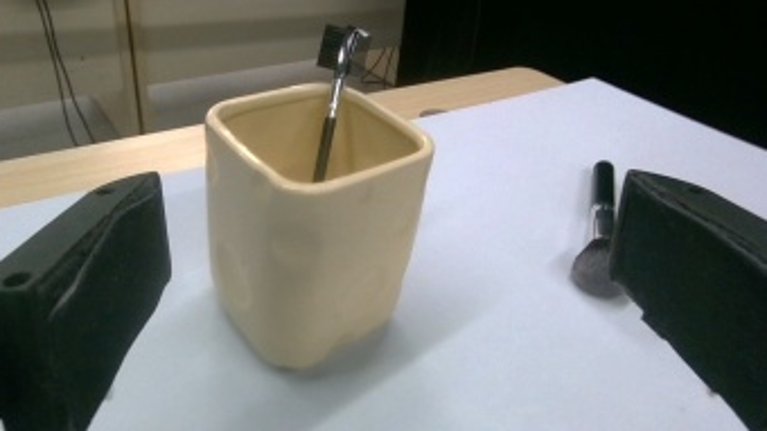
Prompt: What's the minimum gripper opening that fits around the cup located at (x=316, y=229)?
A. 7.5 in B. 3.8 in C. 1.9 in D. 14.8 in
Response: B.

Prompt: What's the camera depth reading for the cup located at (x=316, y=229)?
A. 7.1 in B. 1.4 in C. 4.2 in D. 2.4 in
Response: A.

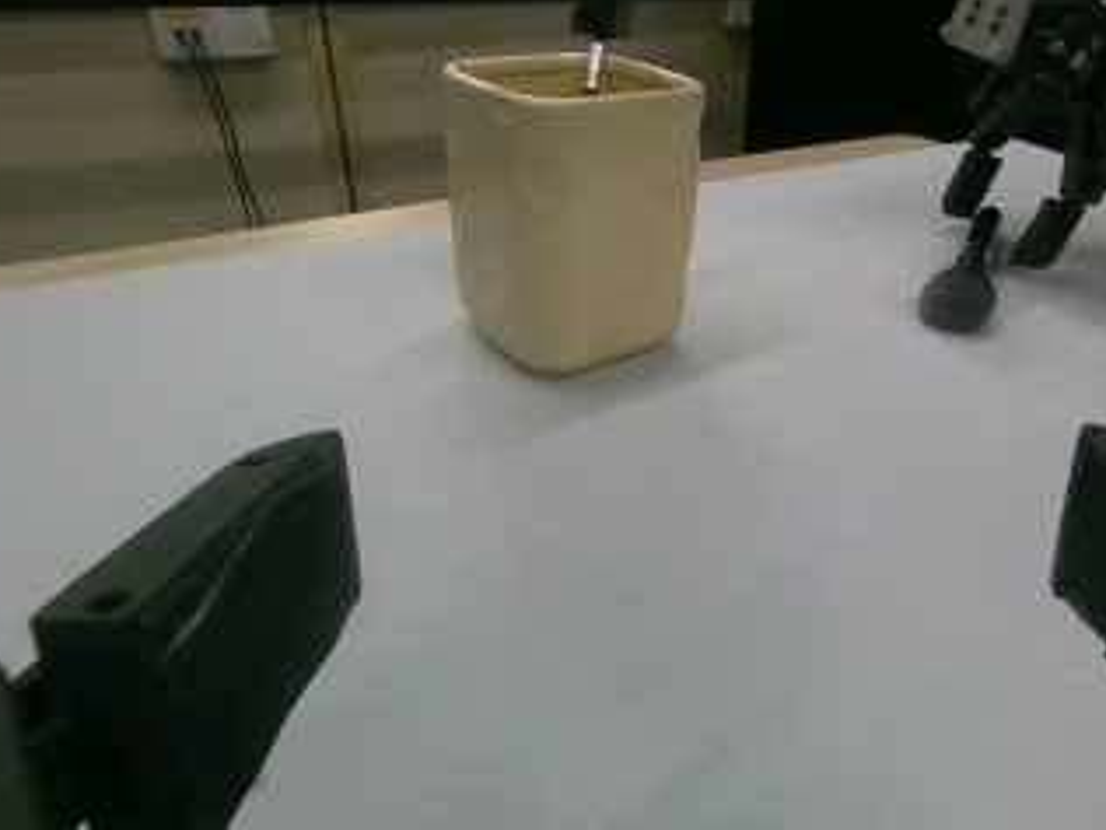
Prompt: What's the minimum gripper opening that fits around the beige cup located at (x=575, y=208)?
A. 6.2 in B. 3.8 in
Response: B.

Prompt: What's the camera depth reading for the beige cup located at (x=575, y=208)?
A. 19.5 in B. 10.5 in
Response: B.

